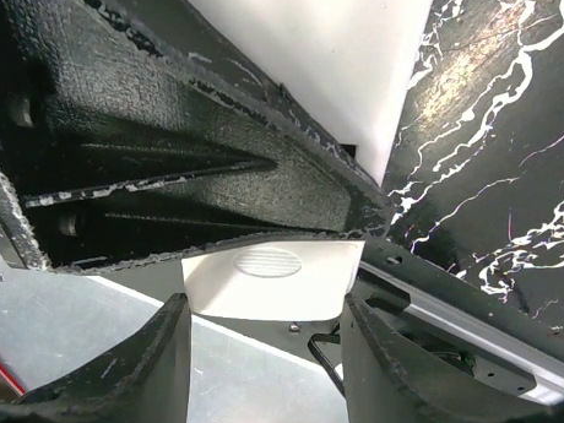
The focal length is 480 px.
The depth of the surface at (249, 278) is 5.5 inches.
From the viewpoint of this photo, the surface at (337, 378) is 16.9 inches away.
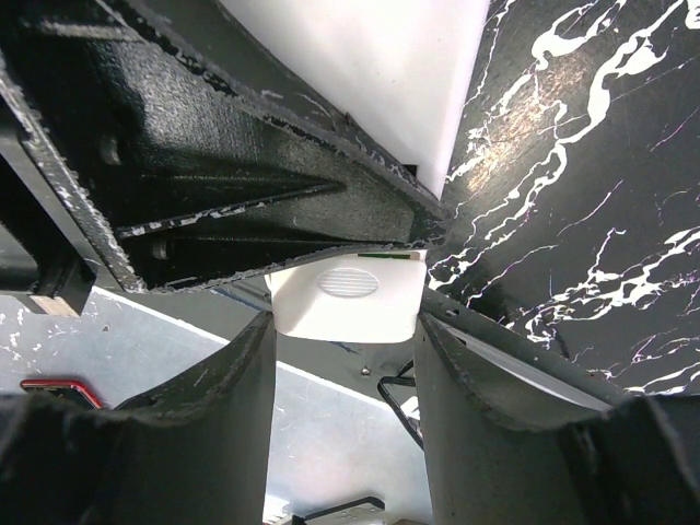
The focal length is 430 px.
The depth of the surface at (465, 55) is 3.2 inches.
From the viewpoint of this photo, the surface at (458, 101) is 3.5 inches away.
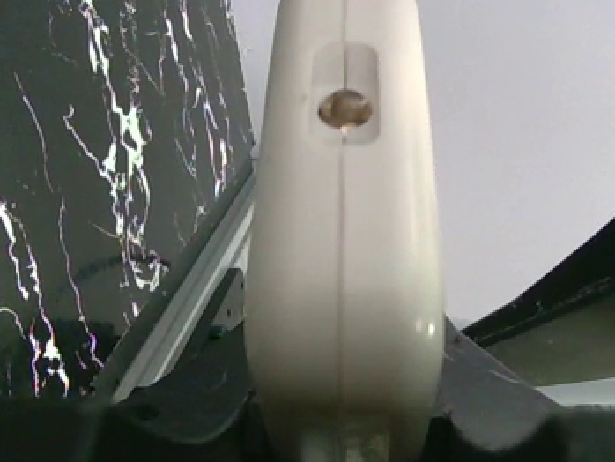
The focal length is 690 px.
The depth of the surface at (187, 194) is 19.0 inches.
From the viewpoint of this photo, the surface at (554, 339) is 6.2 inches away.
